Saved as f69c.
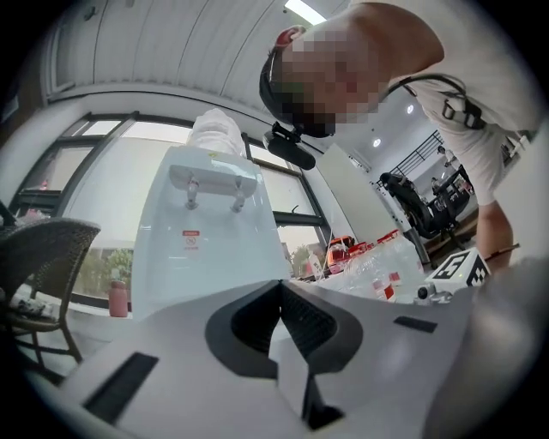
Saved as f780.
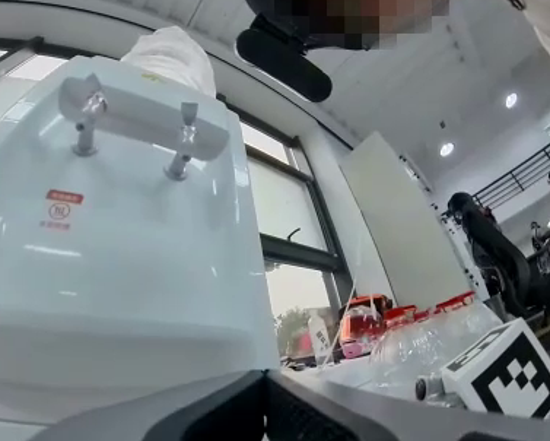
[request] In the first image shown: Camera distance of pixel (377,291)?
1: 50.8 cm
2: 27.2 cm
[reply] 1
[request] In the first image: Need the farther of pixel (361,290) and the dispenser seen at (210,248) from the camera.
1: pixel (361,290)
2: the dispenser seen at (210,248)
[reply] 1
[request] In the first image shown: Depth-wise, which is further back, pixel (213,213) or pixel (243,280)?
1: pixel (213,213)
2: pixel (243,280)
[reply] 1
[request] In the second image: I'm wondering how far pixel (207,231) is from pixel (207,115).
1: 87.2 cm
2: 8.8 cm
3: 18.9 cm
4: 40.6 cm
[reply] 3
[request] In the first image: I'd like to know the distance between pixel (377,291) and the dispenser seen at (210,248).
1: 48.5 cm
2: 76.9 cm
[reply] 2
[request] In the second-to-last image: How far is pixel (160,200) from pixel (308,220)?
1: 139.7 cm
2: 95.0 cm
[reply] 1
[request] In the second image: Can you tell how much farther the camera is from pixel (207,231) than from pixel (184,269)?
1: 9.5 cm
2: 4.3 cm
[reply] 2
